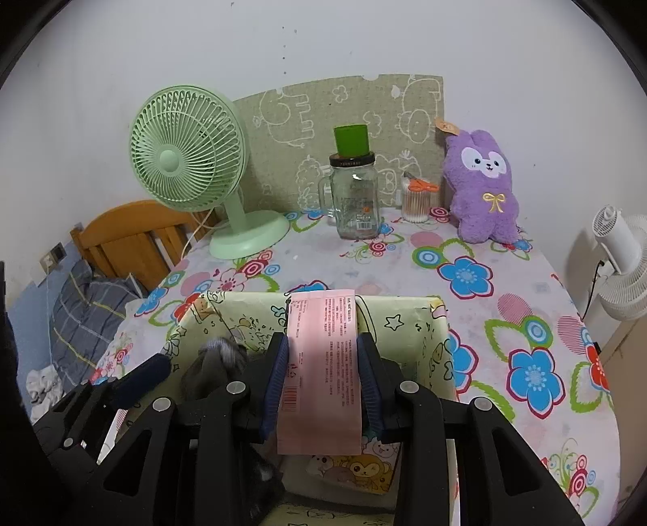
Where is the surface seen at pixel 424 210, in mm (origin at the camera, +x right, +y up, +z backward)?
(190, 123, -419)

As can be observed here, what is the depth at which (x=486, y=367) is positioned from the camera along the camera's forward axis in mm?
196

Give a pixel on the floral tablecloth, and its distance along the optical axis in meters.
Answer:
[506,291], 0.265 meters

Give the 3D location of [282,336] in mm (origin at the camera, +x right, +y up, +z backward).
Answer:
(-19, -28, -115)

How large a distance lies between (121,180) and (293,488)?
34.84 inches

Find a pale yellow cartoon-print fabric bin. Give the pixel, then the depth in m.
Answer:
(408, 312), 0.161 m

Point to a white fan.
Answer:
(622, 259)

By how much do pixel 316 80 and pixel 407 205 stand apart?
303mm

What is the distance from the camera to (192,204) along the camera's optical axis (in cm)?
35.2

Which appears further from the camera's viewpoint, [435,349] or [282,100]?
[282,100]

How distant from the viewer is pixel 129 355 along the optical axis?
27.6cm

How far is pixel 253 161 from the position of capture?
0.50 meters

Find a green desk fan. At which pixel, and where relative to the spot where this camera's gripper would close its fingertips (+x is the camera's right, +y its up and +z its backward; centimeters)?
[190, 162], offset (-18.5, 19.8, -15.7)

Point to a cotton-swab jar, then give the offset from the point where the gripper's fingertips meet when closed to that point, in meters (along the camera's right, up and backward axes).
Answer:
(417, 202), offset (0.170, 0.171, -0.281)

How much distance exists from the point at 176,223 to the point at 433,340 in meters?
0.69

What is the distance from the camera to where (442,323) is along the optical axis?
0.14 m

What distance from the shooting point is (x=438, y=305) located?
0.15m

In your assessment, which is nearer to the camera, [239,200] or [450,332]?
[450,332]

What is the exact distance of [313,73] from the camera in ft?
1.18

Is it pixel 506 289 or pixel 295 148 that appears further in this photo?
pixel 295 148

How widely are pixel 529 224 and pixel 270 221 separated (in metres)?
0.61

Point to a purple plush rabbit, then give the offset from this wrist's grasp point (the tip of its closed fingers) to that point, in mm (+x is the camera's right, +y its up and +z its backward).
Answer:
(483, 186), offset (263, 184, -194)

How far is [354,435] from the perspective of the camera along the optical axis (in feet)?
0.33
